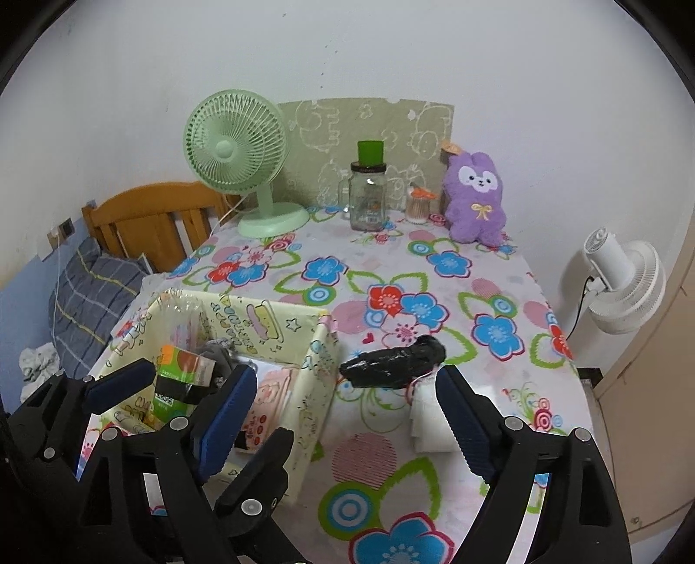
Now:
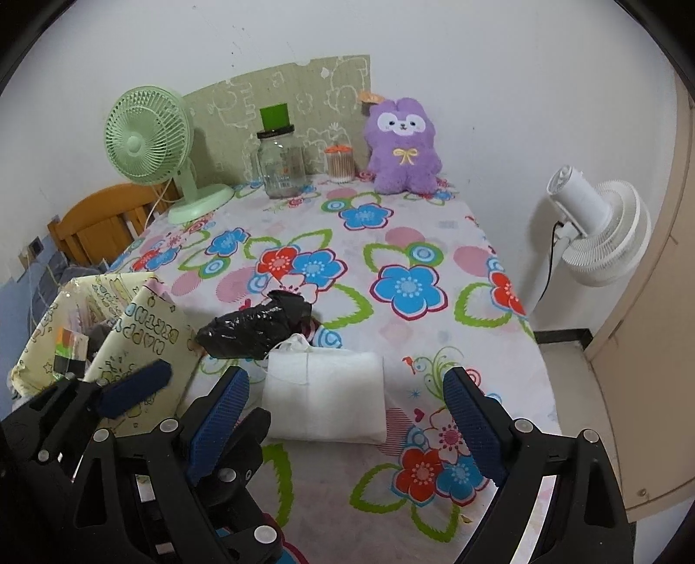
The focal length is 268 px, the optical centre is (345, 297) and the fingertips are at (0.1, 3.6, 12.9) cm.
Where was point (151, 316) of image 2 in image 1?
[326, 352]
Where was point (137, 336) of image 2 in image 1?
[319, 372]
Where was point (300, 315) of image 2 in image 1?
[441, 356]
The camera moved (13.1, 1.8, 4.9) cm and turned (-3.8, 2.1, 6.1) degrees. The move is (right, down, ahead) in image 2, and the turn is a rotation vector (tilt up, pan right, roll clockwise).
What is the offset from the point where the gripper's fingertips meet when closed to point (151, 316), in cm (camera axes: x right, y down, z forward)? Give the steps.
Same point in image 1: (326, 352)
Lens distortion: too large to triangulate
Estimated depth: about 16.8 cm
Right of the camera: about -15.1 cm
Down from the camera: about 1.5 cm
From the fingertips = (right, down, depth) - fingertips = (-15.1, 1.5, 16.8) - (0.1, 3.6, 12.9) = (-15.2, -2.1, 3.9) cm
Would closing now pinch that exact spot? no
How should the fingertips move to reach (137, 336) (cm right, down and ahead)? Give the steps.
Same point in image 1: (319, 372)
Lens distortion: too large to triangulate
Estimated depth: about 15.3 cm
Right of the camera: about -15.4 cm
Down from the camera: about 2.9 cm
From the fingertips = (right, down, depth) - fingertips = (-15.4, 2.9, 15.3) - (0.1, 3.6, 12.9) = (-15.5, -0.7, 2.4) cm
Would closing now pinch that exact spot? no
